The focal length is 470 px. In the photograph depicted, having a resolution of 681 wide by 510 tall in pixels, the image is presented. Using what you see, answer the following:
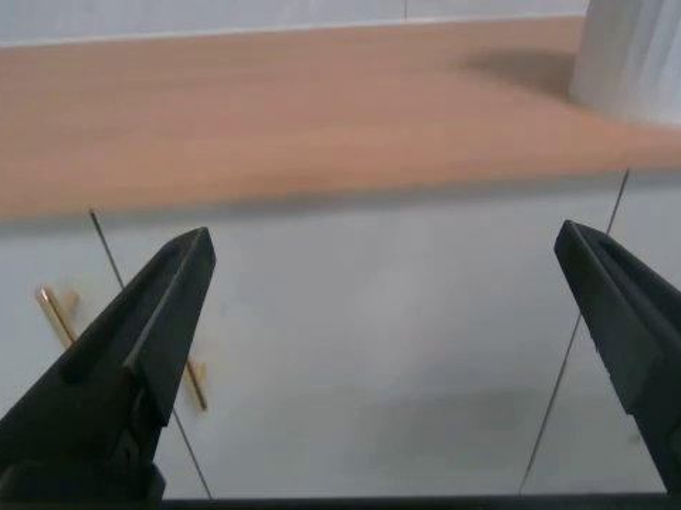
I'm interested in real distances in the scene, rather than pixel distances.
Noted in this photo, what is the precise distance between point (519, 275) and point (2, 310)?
41.4cm

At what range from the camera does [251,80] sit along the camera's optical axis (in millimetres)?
513

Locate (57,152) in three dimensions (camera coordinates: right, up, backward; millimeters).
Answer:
(-213, 78, -359)

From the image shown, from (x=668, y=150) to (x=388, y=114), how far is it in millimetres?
211

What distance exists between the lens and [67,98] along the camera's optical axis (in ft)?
1.60

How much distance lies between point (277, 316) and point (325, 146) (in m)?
0.15

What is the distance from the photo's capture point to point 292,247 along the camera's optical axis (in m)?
0.35

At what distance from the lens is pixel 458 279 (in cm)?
39.0

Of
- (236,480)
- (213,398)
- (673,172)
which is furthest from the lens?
(236,480)

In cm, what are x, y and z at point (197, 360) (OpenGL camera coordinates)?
(-12.6, -9.4, -41.8)

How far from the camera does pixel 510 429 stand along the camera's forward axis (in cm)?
55.0

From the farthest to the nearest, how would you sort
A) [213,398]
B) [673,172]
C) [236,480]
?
1. [236,480]
2. [213,398]
3. [673,172]

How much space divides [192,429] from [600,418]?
0.48 metres

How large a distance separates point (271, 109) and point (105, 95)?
193 millimetres

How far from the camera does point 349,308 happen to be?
397mm

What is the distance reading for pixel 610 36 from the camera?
0.36 m

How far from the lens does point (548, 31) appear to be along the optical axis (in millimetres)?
712

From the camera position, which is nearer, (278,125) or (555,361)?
(278,125)

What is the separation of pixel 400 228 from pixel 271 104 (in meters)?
0.18

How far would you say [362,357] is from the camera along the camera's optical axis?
43.9cm

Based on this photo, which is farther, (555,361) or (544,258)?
(555,361)

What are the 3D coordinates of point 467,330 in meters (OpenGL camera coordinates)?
(0.119, -0.071, -0.432)
